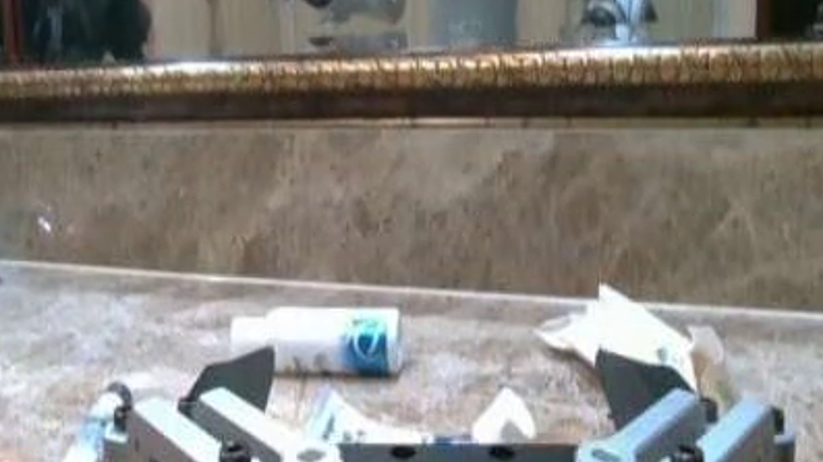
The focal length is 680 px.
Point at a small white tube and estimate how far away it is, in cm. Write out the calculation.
Pixel: (320, 342)
Opposite edges: (233, 339), (400, 343)
Apparent size = √((400 - 233)² + (343 - 339)²) = 167 px
Actual size ≈ 13.9 cm
Depth = focal length · actual size / apparent size = 680 · 13.9 / 167 = 56.6 cm
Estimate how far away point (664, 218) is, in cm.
59.7
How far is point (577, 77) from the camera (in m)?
0.601
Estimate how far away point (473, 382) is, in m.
0.521
